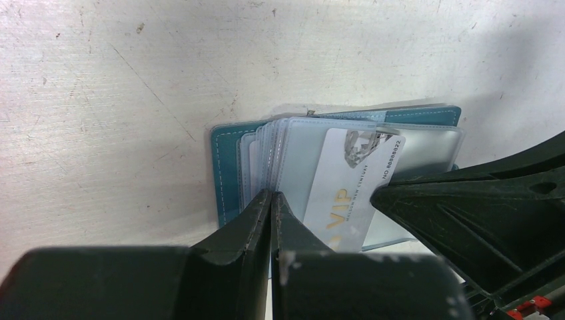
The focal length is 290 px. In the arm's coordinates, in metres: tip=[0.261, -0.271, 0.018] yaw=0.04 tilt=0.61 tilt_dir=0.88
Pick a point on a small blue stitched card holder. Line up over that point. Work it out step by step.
Small blue stitched card holder: pixel (436, 116)
Going straight down, the gripper lands at: (262, 185)
Error right in the picture ≈ 0.120 m
Error up in the picture ≈ 0.027 m
Picture right, in the arm's axes = (cos(yaw), sin(yaw)) = (cos(0.04), sin(0.04)) = (0.999, 0.040)
Picture up, in the arm's axes = (-sin(yaw), cos(yaw)) = (-0.040, 0.999)
Move = error right · picture right + error up · picture up = 0.120 · (0.999, 0.040) + 0.027 · (-0.040, 0.999) = (0.119, 0.032) m
Target = tip + move = (0.261, -0.271) + (0.119, 0.032) = (0.380, -0.239) m
Length of the move = √(0.119² + 0.032²) = 0.123 m
Lined up before the move (within 0.02 m)? 0.123 ≥ 0.02, so no
